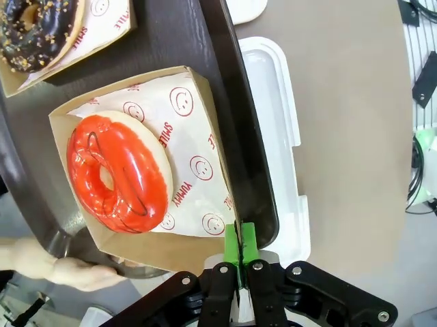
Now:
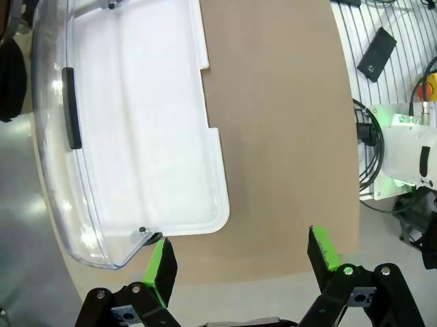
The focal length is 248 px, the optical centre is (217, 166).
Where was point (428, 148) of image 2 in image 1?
out of view
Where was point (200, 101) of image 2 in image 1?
[290, 173]
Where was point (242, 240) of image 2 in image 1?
[314, 261]
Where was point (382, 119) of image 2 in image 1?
[424, 143]
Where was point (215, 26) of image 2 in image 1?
[301, 90]
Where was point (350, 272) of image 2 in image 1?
on the gripper
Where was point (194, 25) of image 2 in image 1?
[284, 97]
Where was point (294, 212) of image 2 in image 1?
[355, 239]
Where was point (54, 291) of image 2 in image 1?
hidden
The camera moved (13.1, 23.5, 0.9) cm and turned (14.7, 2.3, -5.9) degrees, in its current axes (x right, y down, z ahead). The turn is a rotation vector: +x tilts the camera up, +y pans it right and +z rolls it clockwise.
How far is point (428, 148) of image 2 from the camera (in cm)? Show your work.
Same point in image 1: out of view, so can't triangulate
Depth ≈ 33.5 cm
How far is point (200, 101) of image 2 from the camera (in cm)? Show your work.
Same point in image 1: (290, 173)
Lens distortion: small
Without the rotation = (290, 173) rotated by (-14.7, -2.3, 5.9) degrees = (278, 245)
Disparity in y = 245 − 101 = 144 px
Pixels from centre = 245 − 166 = 79 px
Depth = (focal length × move down − pixels from centre × move ahead) ÷ disparity = (248 × 23.5 − 79 × 0.9) ÷ 144 = (5828 − 71.1) ÷ 144 = 5756.9 ÷ 144 = 40.0 cm
